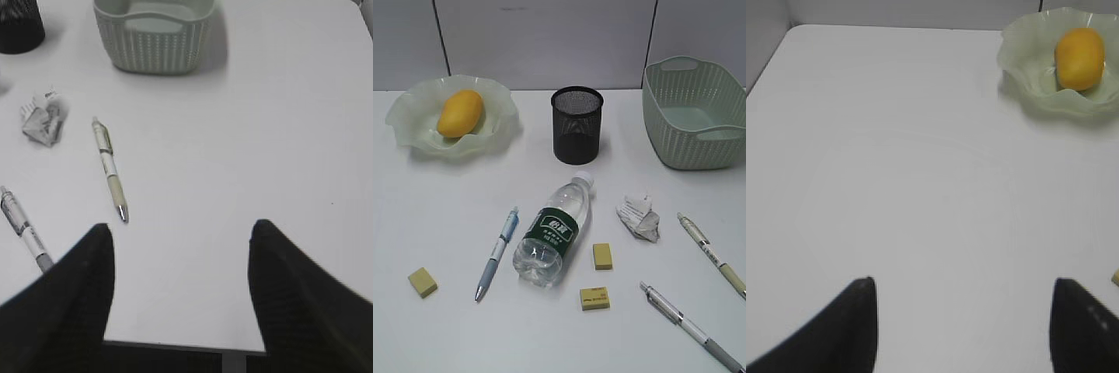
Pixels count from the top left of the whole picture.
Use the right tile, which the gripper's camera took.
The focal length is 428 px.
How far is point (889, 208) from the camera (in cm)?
45.0
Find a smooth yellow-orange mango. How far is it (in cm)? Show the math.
Pixel: (1080, 57)
Edges: (1054, 62), (1104, 62)
Size in the image = 1104 - 1054 = 50 px
Real size ≈ 6.3 cm
Distance = focal length × real size / size in the image = 428 × 6.3 / 50 = 53.9 cm
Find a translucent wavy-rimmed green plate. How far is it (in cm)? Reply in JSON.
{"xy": [1023, 60], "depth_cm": 59.5}
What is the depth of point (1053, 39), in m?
0.620
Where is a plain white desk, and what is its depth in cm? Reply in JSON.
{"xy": [892, 175], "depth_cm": 48.1}
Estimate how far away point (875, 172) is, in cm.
48.4
